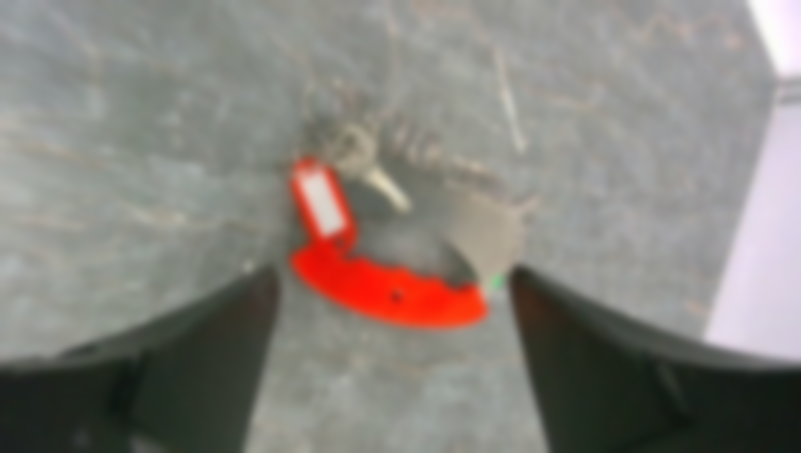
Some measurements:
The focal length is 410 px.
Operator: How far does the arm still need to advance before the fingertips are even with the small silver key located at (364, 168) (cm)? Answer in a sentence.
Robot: Along where the gripper points, the separation between its tips and the small silver key located at (364, 168) is 7.7 centimeters.
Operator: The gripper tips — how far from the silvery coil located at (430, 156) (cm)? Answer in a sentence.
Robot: The gap between the jaw tips and the silvery coil located at (430, 156) is about 10.4 centimeters.
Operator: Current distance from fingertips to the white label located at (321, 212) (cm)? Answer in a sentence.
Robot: The gap from the gripper tips to the white label located at (321, 212) is around 6.4 centimeters.
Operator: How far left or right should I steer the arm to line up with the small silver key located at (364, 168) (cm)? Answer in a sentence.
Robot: Seen from the wrist camera, the small silver key located at (364, 168) is offset from the fingertips by 1.6 centimeters left.
